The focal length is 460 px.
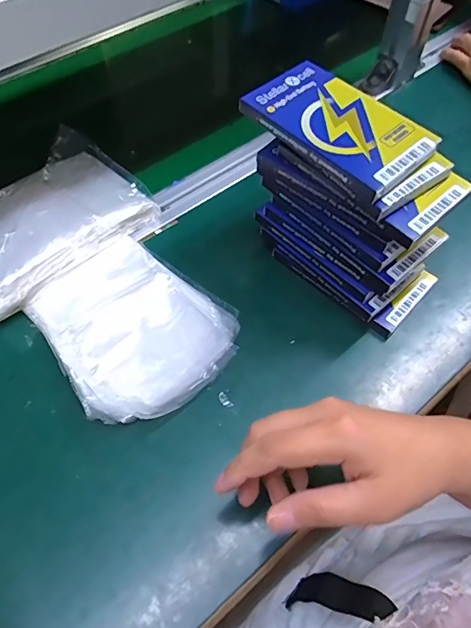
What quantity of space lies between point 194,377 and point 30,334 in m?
0.16

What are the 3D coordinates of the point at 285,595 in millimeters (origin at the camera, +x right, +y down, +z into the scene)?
(40, 227, 372)

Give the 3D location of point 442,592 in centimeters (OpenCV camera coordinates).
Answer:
(11.1, 15.0, 24.8)

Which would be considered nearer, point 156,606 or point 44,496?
point 156,606

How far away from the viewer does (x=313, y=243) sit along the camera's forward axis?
40.4 centimetres

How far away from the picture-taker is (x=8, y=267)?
39.3 centimetres

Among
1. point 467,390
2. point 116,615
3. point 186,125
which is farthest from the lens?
point 186,125

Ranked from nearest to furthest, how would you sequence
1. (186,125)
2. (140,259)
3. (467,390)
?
(140,259) → (467,390) → (186,125)

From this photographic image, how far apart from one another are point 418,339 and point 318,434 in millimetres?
196

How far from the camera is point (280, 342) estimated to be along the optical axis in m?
0.41

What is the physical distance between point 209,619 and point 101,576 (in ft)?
0.25

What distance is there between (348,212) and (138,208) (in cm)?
20.3

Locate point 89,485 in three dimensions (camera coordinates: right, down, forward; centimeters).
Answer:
(-10.7, 12.6, 33.9)

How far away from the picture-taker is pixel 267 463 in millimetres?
254

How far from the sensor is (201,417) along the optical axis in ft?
1.20

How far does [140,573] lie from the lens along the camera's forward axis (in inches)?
12.17

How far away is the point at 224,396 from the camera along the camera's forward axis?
376mm

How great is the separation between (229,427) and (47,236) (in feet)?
0.77

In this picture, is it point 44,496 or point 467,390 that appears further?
point 467,390

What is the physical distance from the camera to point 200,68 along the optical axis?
88.7 cm

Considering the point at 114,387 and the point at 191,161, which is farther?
the point at 191,161

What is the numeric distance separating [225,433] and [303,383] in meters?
0.08

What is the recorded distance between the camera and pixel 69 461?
13.73 inches
